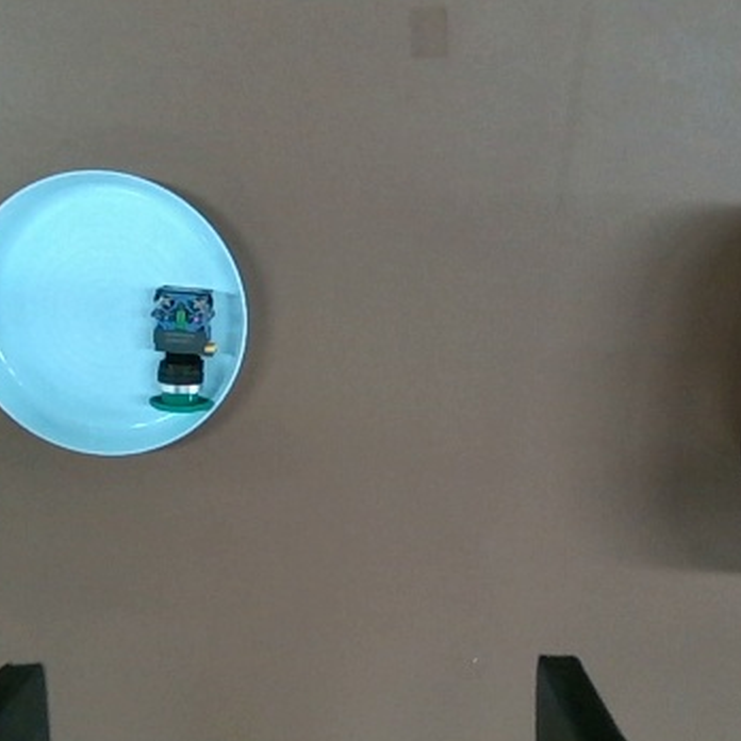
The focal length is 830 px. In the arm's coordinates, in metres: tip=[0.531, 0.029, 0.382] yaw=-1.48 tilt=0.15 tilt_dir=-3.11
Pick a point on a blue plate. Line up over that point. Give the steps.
Blue plate: pixel (67, 265)
Where the gripper would land: (338, 313)
Error right in the image ≈ -0.177 m
Error up in the image ≈ 0.035 m
Image right, in the arm's axes = (cos(yaw), sin(yaw)) = (cos(-1.48), sin(-1.48)) = (0.091, -0.996)
Image up, in the arm's axes = (-sin(yaw), cos(yaw)) = (0.996, 0.091)
Move = error right × image right + error up × image up = -0.177 × (0.091, -0.996) + 0.035 × (0.996, 0.091) = (0.019, 0.179) m
New position = tip + move = (0.531, 0.029) + (0.019, 0.179) = (0.550, 0.208) m
Length of the move = √(0.019² + 0.179²) = 0.180 m
Lined up already (within 0.02 m)? 0.180 ≥ 0.02, so no
